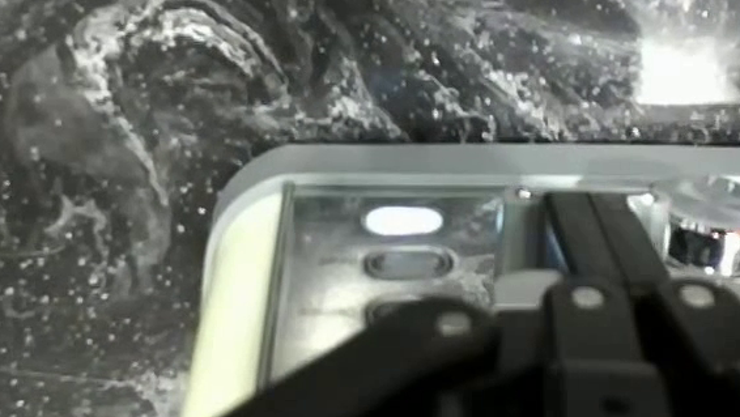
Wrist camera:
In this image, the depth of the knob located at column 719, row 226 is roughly 19.3 cm.
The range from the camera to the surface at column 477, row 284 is 19.2 cm.
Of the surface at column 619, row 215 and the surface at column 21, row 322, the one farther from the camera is the surface at column 21, row 322.
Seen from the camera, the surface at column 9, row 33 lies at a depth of 23.4 cm.
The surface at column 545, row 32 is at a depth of 23.7 cm.
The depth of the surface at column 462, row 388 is 11.8 cm.
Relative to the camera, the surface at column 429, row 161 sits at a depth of 23.5 cm.
